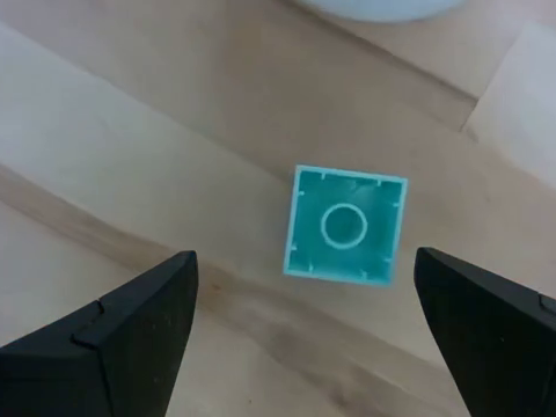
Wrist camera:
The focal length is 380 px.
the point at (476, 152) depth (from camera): 0.13m.
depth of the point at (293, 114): 0.13m.
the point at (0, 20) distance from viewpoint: 0.13m.
